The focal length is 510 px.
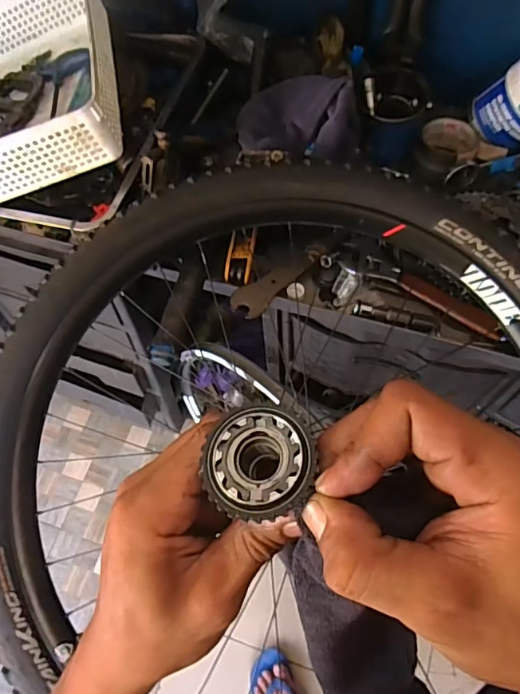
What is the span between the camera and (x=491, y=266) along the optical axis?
22.68 inches

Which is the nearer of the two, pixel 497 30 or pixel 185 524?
pixel 185 524

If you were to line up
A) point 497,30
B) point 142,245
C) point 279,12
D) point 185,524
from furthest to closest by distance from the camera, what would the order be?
point 279,12 > point 497,30 > point 142,245 > point 185,524

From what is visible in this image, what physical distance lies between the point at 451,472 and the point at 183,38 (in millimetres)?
809

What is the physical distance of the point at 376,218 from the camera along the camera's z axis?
0.60 meters

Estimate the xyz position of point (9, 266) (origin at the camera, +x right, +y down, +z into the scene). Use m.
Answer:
(-0.486, -0.157, 0.991)

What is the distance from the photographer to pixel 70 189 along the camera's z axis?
702 millimetres

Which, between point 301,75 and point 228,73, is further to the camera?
point 228,73

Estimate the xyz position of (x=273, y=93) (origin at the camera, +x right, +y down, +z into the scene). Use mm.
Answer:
(19, -366, 738)

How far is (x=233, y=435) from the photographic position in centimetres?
21.5

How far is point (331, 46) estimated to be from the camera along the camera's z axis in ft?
2.43

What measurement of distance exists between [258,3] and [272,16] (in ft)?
0.09

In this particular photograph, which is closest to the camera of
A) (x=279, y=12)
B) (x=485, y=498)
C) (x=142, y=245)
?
(x=485, y=498)

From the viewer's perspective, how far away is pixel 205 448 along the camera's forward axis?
8.49 inches

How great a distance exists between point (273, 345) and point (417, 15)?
0.51m

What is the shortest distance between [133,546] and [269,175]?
491 millimetres

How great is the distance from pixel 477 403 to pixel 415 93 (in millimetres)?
458

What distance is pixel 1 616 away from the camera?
0.54 m

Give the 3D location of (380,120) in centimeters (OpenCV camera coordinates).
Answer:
(17.1, -31.9, 72.0)

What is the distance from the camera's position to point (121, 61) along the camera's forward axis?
2.452 ft

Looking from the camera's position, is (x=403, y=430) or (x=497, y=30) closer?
(x=403, y=430)

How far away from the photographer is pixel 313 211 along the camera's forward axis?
0.61 metres

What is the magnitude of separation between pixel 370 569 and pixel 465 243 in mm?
492
